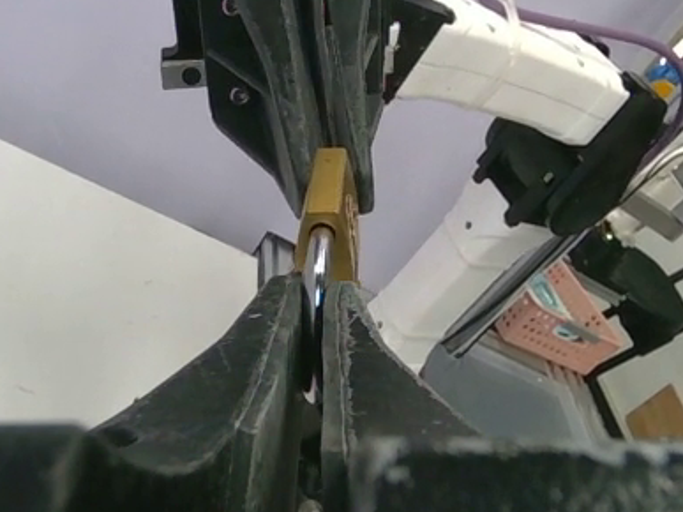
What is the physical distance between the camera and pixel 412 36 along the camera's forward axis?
36.1 cm

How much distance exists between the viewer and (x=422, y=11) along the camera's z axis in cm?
35.6

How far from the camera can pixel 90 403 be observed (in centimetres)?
65.0

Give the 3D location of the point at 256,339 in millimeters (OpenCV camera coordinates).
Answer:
(-12, 11, 107)

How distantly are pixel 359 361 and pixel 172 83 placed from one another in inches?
6.96

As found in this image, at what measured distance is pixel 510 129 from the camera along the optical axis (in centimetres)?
51.6

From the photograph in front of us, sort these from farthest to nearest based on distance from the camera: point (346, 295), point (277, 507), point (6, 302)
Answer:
point (6, 302), point (346, 295), point (277, 507)

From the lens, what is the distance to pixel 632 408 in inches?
113.89

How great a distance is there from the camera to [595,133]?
48.1 centimetres

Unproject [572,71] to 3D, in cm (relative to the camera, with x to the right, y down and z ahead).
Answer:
(13.4, -10.7, 43.7)

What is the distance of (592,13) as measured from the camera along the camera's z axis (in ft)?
2.899

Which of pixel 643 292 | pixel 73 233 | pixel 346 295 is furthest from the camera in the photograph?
pixel 643 292

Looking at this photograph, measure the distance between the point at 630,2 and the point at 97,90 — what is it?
0.623 meters

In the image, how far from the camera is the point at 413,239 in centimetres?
99.9

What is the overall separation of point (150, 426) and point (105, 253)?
74.2 cm

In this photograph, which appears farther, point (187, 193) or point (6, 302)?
point (187, 193)

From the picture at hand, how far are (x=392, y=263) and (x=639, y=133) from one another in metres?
0.557

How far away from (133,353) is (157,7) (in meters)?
0.353

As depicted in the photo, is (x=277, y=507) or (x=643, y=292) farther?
(x=643, y=292)

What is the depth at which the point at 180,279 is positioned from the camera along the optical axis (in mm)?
827

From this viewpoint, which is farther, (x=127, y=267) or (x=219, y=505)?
(x=127, y=267)

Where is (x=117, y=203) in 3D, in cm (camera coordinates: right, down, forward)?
(-25.0, -5.9, 85.3)

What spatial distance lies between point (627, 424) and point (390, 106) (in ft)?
7.847
